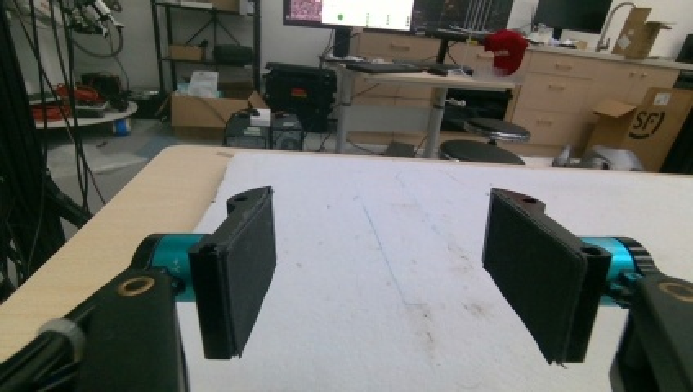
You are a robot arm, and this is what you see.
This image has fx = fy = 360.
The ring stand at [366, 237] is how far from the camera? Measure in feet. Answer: I can't tell, because I don't see any ring stand.
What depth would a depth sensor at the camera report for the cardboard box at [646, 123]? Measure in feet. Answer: 8.3 ft
